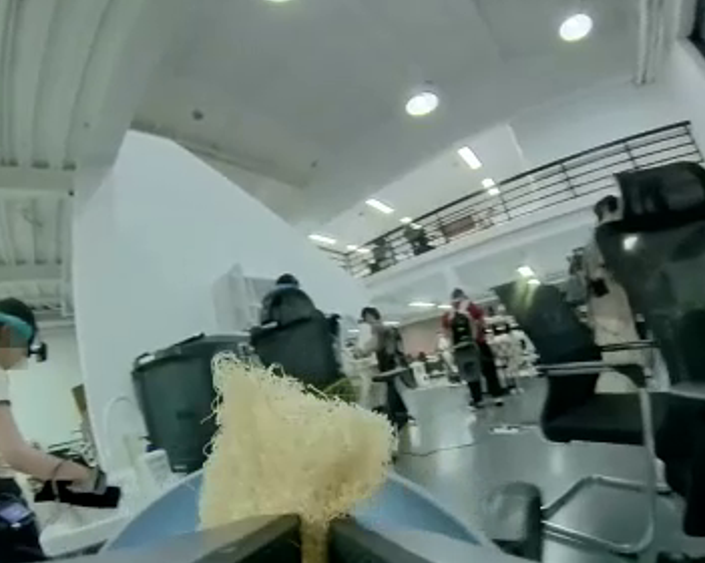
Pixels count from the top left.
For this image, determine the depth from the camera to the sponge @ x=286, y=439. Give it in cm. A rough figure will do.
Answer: Maybe 9 centimeters.
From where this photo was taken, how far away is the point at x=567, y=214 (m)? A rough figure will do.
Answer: 4.21 meters.
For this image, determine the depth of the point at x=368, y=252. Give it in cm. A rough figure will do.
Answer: The camera is 664 centimeters from the point at x=368, y=252.
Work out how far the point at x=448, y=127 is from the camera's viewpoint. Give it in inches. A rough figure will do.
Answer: Somewhere near 206 inches.
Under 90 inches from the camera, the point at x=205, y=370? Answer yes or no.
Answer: Yes.
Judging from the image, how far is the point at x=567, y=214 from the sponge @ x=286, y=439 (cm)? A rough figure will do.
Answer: Close to 536 centimeters.
